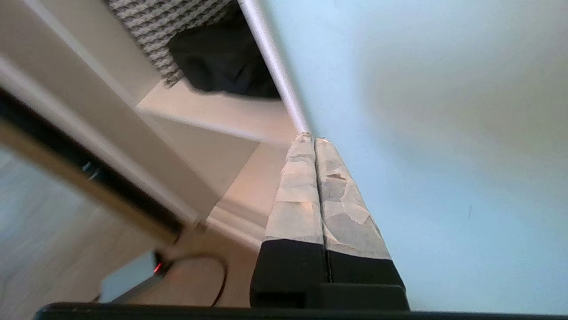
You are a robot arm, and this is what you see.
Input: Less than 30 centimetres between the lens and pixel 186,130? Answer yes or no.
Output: no
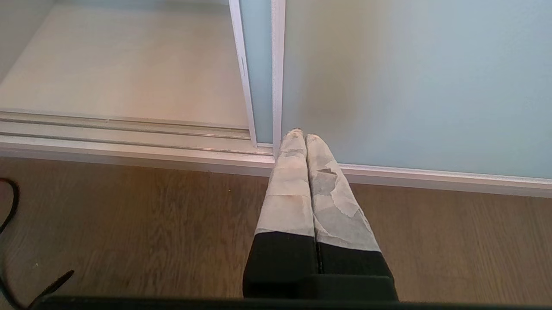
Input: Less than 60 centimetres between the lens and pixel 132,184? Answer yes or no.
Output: no
